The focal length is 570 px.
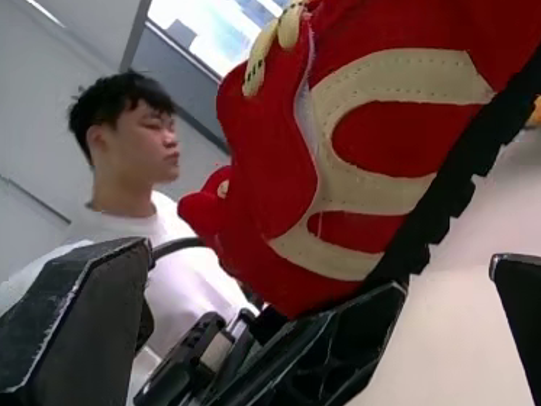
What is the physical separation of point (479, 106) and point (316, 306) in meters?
0.058

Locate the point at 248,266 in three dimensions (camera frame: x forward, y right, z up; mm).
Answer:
(141, -5, -16)

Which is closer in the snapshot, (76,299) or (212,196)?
(76,299)

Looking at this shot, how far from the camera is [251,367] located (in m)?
0.139

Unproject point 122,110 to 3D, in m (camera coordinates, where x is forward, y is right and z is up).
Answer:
(0.919, -0.232, 0.144)

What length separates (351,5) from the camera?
11.2 cm

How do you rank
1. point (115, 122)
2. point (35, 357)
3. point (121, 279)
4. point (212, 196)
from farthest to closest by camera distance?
point (115, 122) > point (212, 196) > point (121, 279) > point (35, 357)

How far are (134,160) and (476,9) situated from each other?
0.861 metres

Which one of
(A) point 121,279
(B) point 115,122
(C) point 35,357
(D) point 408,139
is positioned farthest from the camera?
(B) point 115,122

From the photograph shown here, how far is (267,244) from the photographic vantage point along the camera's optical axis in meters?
0.133

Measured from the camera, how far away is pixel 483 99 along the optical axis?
106mm

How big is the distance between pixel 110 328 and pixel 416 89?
68 millimetres

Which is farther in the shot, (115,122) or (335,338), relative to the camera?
(115,122)

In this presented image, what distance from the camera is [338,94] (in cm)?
11.5

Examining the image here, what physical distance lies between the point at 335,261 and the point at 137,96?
2.766 feet

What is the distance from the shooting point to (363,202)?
0.120 metres

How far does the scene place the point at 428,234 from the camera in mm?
122

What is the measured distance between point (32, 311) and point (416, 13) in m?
0.081

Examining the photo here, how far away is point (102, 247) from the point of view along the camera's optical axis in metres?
0.092

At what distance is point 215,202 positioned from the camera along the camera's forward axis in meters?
0.152

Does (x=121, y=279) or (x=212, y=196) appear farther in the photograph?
(x=212, y=196)

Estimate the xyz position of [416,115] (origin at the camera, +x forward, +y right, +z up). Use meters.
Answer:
(0.110, 0.028, 0.017)

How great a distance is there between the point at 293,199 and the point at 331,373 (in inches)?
1.64
